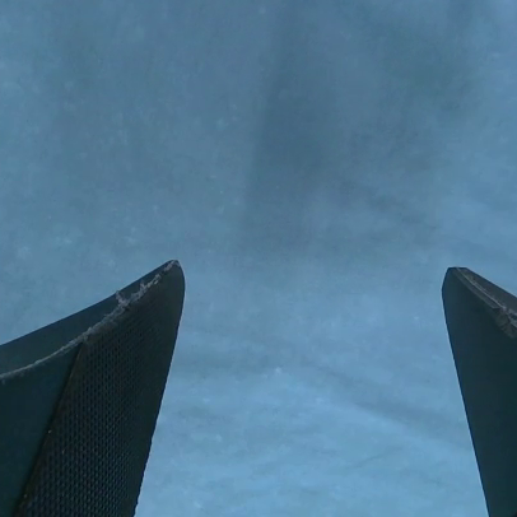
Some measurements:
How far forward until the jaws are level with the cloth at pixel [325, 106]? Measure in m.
0.074 m more.
